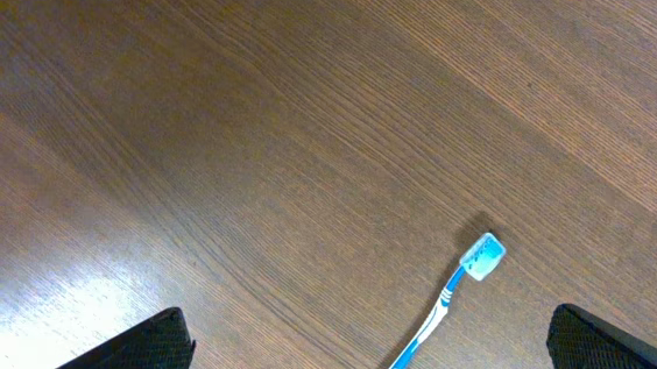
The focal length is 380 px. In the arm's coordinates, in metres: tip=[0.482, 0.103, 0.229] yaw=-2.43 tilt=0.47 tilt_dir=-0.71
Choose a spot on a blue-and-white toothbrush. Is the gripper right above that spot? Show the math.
Blue-and-white toothbrush: at (480, 260)
Where the gripper would land: (392, 234)
Error right in the image ≈ 0.073 m
Error up in the image ≈ -0.019 m
Image right, in the arm's axes = (cos(yaw), sin(yaw)) = (cos(-2.43), sin(-2.43)) = (-0.757, -0.653)
Image up, in the arm's axes = (-sin(yaw), cos(yaw)) = (0.653, -0.757)
Move = error right × image right + error up × image up = 0.073 × (-0.757, -0.653) + (-0.019) × (0.653, -0.757) = (-0.068, -0.033) m
Goal = tip + move = (0.482, 0.103) + (-0.068, -0.033) = (0.414, 0.070) m
Distance to move = √((-0.068)² + (-0.033)²) = 0.076 m
Lined up (within 0.02 m)? 0.076 ≥ 0.02, so no
